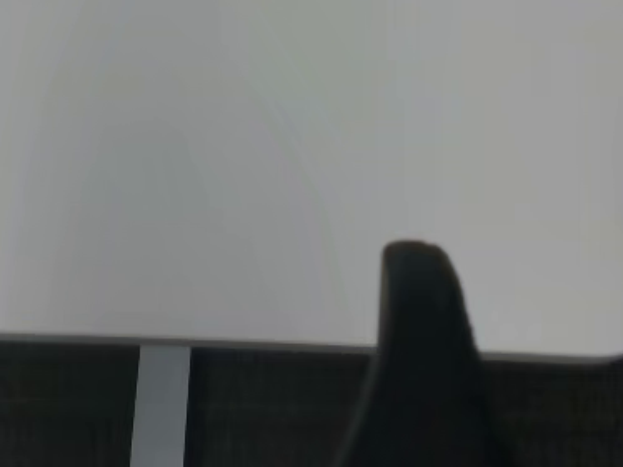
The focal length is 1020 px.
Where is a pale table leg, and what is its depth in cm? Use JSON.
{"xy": [160, 409], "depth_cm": 117.7}
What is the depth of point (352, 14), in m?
0.539
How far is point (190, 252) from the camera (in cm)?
48.2
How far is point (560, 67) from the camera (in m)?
0.523
